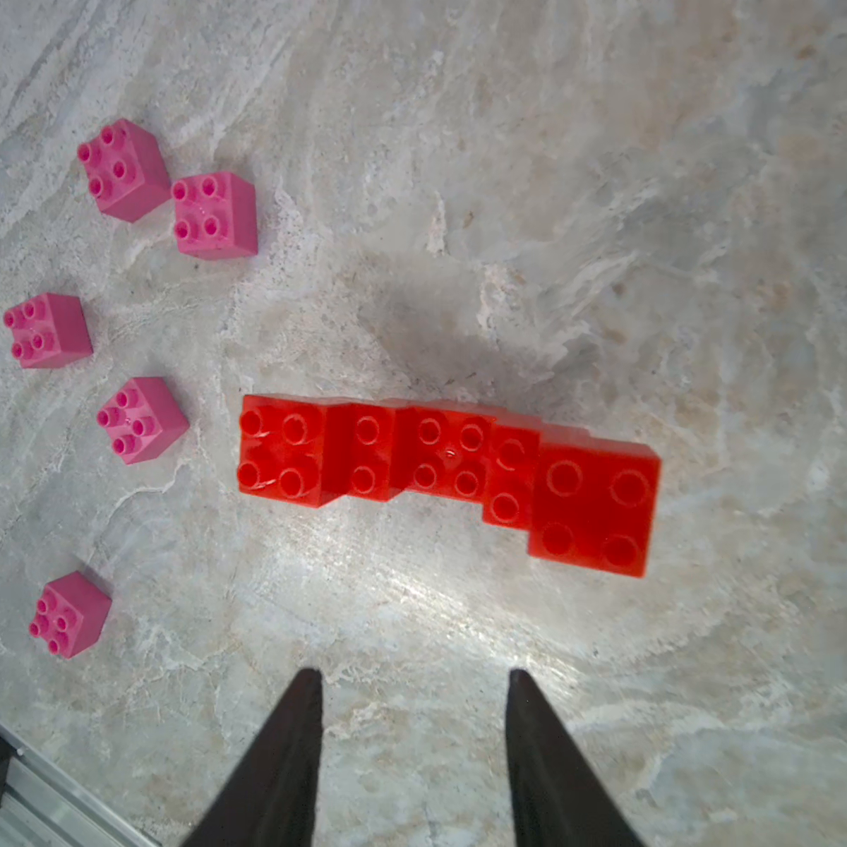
To bring the pink block at (123, 163) to the horizontal middle of the image, push it to the right.
The pink lego brick at (142, 418) is the target; the vertical direction the pink block at (123, 163) needs to travel in the image is down.
